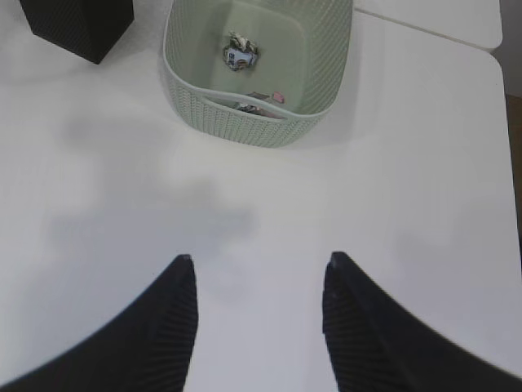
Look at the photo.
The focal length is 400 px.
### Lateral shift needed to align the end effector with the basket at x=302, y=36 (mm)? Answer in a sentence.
The left/right gap between the gripper fingers and the basket at x=302, y=36 measures 58 mm right.

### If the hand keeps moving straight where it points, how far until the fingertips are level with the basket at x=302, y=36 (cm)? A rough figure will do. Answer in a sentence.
Along the gripper's pointing direction, the basket at x=302, y=36 lies ahead of the fingertips by 39 cm.

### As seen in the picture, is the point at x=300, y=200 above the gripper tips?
Yes.

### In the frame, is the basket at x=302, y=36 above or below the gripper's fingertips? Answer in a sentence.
In the frame, the basket at x=302, y=36 is above the gripper's fingertips.

